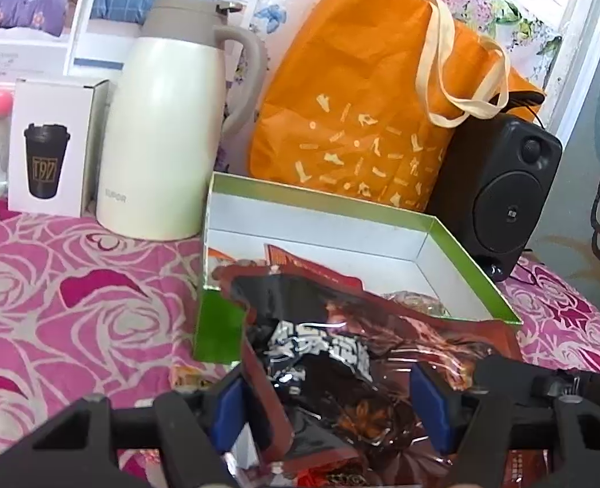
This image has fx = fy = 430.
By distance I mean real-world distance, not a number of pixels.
distance the spot at column 520, row 86 to the spot at column 394, row 56:
8.9 inches
measured depth of the spot at column 520, row 86:
21.0 inches
distance from camera to the spot at column 394, row 56:
17.9 inches
point-to-point distance the spot at column 20, row 403–the spot at column 276, row 28:
18.0 inches
